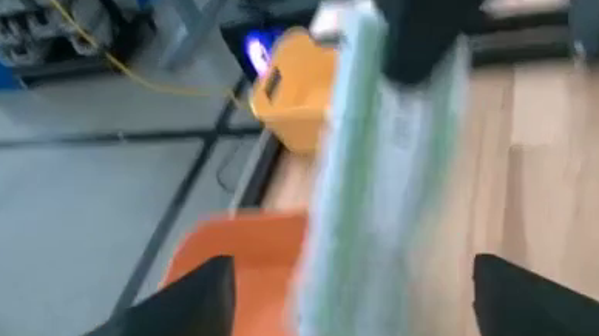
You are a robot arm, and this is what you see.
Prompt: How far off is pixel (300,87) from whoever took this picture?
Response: 23.9 in

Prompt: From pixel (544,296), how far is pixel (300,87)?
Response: 21.3 in

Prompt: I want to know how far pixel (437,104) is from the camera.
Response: 5.0 in

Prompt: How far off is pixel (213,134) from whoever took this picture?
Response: 84.5 in

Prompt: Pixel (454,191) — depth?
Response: 18.0 in

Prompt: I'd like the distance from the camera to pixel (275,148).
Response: 22.7 in

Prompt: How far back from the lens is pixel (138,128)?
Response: 94.5 in

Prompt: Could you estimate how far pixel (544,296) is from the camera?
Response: 3.2 in

